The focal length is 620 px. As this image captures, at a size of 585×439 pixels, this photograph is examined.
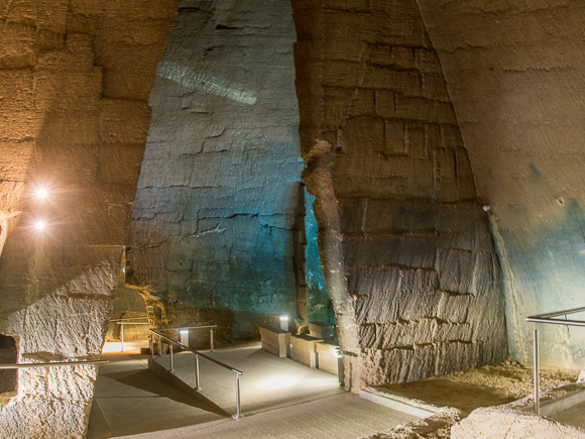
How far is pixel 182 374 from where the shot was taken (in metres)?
9.56

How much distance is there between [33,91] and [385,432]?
15.8 feet

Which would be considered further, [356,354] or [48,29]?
[356,354]

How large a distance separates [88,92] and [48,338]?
8.52ft

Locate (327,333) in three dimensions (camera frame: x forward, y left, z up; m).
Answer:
(11.46, -0.66, -2.15)

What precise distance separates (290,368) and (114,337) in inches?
228

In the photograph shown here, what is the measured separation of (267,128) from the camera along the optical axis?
12.6 meters

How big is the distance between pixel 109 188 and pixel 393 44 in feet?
14.2

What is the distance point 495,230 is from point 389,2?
3.73 meters

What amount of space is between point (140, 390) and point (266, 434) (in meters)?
3.37

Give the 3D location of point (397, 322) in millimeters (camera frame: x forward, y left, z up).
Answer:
(8621, -1495, -1463)

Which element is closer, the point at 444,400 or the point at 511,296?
the point at 444,400

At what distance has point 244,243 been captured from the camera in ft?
46.0

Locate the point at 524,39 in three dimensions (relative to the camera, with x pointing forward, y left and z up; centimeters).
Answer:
(760, -283, 217)

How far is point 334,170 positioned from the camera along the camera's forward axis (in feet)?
26.9

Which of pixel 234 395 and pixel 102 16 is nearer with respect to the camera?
pixel 102 16

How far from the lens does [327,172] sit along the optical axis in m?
8.24

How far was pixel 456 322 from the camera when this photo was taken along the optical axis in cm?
923

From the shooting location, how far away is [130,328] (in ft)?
46.7

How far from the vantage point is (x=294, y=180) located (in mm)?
13953

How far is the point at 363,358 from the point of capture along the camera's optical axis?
8.27 meters
